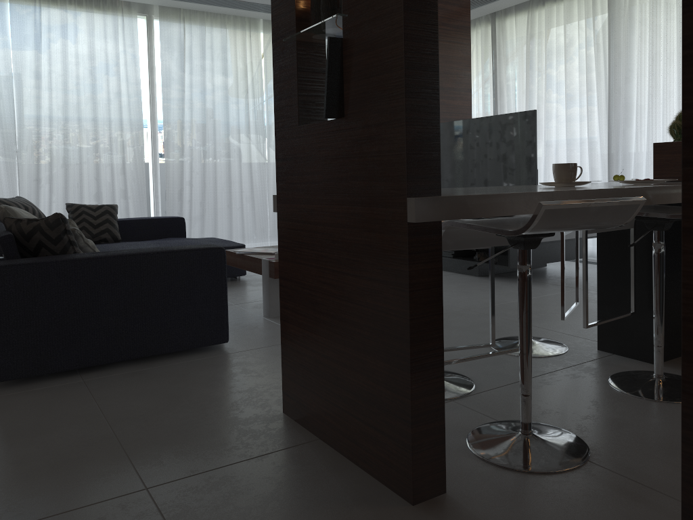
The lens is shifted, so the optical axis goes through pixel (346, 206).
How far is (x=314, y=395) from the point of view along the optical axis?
188 cm

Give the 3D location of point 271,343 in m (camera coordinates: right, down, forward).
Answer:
(-0.38, 0.68, 2.98)

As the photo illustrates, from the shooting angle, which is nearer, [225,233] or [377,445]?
[377,445]

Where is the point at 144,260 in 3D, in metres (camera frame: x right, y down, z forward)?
(-0.90, 0.24, 2.67)

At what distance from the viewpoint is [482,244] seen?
75.9 inches

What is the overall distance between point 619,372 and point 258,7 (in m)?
4.88

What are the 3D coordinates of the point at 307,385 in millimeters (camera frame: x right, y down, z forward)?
(-125, 574, 1918)

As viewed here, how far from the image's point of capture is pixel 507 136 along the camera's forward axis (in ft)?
15.3

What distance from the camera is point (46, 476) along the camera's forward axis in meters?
1.67

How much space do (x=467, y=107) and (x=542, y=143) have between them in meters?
0.90

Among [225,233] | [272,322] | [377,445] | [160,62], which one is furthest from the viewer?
[225,233]

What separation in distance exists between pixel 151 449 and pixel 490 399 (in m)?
1.17

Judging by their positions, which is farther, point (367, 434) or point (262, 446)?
point (262, 446)

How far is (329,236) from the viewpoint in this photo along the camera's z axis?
1756mm

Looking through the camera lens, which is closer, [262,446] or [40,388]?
[262,446]

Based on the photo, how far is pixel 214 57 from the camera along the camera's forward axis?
6.26m

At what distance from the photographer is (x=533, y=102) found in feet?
20.1

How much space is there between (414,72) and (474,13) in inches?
212

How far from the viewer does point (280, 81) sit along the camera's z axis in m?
1.99

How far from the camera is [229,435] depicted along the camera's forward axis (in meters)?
1.91

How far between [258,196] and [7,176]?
2395 millimetres

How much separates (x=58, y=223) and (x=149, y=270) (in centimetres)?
44

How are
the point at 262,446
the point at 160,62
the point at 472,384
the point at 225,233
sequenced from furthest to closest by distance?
the point at 225,233, the point at 160,62, the point at 472,384, the point at 262,446
